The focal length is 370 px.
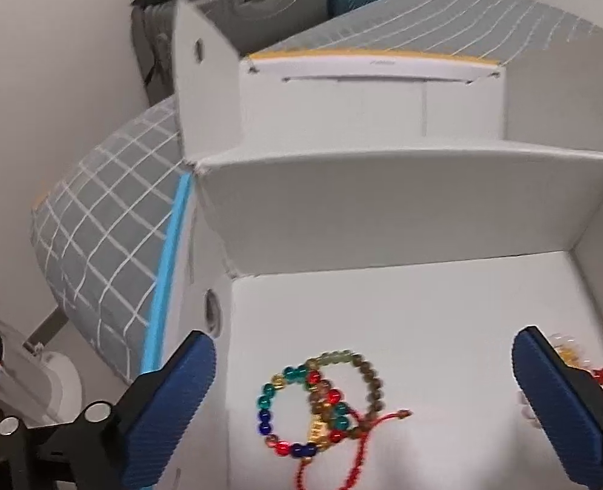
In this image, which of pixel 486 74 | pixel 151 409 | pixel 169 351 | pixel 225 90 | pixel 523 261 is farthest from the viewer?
pixel 486 74

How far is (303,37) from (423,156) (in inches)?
23.95

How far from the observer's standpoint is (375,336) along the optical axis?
0.271 meters

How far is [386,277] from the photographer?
0.302 meters

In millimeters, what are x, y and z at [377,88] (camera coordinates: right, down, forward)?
(87, -189, 416)

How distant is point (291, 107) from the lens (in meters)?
0.424

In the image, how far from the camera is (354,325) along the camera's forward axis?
27.8 cm

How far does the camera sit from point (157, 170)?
1.336ft

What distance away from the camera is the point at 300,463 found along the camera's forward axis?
0.217 meters

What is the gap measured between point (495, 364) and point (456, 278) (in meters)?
0.082

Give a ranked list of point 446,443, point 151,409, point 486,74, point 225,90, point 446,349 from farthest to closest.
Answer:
point 486,74, point 225,90, point 446,349, point 446,443, point 151,409

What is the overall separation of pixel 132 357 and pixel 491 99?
19.79 inches

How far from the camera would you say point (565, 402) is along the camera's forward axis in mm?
67

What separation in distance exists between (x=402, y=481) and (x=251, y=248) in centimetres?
19.9

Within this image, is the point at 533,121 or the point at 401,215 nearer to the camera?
the point at 401,215

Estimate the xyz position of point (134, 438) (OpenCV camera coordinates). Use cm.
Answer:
(-3.9, 4.2, 7.0)

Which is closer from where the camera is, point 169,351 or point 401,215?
point 169,351

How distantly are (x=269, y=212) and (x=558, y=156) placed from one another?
21.1 centimetres

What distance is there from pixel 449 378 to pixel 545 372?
180mm

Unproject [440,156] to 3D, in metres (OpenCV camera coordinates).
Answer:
(0.088, -0.057, 0.221)

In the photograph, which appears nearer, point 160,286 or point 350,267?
point 160,286

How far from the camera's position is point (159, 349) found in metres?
0.155

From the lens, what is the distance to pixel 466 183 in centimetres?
23.7
